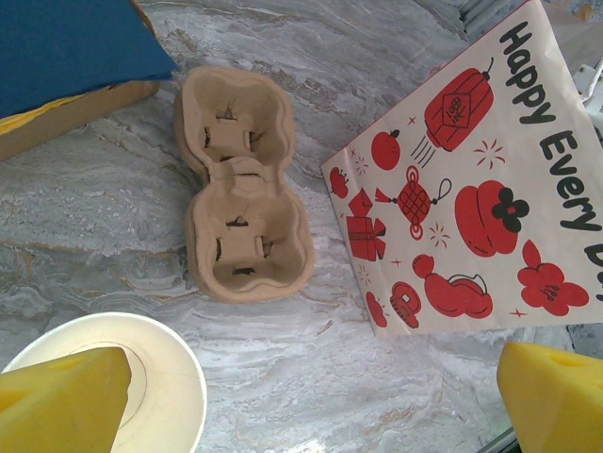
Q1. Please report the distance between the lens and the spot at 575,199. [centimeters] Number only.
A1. 22.3

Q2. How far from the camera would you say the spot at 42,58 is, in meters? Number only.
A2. 0.261

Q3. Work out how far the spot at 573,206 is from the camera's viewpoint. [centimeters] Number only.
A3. 22.5

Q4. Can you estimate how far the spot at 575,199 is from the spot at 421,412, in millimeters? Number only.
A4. 308

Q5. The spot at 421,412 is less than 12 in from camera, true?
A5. No.

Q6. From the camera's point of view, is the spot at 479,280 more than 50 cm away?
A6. No.

